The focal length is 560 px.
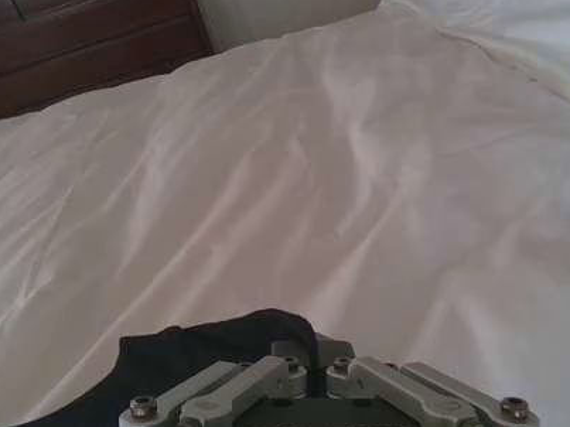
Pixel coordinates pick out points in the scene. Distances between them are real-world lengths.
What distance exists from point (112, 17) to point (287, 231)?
222.9 centimetres

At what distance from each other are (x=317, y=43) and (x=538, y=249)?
744 mm

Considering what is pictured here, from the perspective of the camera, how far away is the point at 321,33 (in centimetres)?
111.9

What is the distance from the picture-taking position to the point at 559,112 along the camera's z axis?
0.575m

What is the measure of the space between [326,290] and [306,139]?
29.7cm

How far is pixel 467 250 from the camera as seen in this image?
43.1 centimetres

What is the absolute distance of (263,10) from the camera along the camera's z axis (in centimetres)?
294.7

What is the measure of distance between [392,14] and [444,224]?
0.731m

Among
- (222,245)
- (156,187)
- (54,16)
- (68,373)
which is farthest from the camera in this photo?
(54,16)

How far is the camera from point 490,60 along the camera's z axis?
74.7 centimetres

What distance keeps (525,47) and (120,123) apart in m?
0.632

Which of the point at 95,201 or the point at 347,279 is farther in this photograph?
the point at 95,201

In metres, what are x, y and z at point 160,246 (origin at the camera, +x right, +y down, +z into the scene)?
(-0.128, 0.034, 0.568)

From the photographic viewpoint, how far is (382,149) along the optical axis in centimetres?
59.5

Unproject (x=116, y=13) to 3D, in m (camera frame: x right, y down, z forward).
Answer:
(-0.736, -0.877, 2.425)

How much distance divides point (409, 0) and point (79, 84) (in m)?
1.888

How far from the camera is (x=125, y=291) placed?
1.702ft

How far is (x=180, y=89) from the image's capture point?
3.301ft

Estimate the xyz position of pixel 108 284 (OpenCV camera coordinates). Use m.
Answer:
(-0.172, 0.070, 0.535)

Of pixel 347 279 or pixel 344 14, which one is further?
pixel 344 14

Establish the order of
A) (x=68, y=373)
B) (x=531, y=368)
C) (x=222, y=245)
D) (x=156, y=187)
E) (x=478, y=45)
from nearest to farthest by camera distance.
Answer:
(x=531, y=368), (x=68, y=373), (x=222, y=245), (x=156, y=187), (x=478, y=45)

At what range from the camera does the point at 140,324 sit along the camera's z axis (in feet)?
1.537

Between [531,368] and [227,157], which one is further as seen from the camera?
[227,157]
